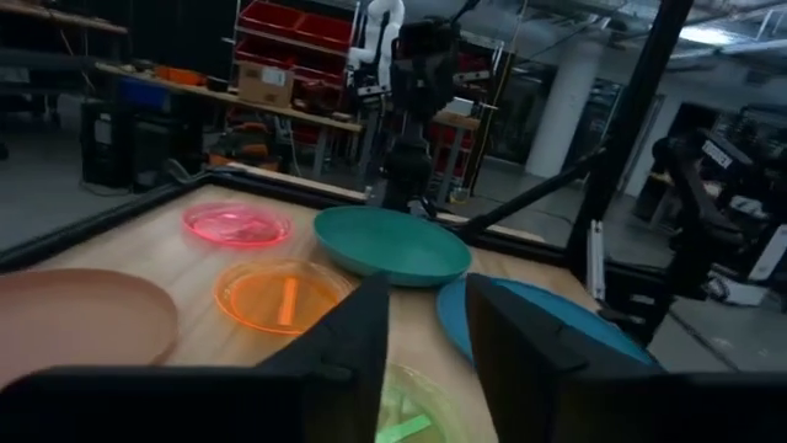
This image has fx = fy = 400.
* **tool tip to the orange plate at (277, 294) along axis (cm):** 31
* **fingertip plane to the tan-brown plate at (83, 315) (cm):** 21
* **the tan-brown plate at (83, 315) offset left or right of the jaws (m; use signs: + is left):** 0.29
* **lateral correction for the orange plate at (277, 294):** left
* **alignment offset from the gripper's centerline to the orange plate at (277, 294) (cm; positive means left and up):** (15, -18)
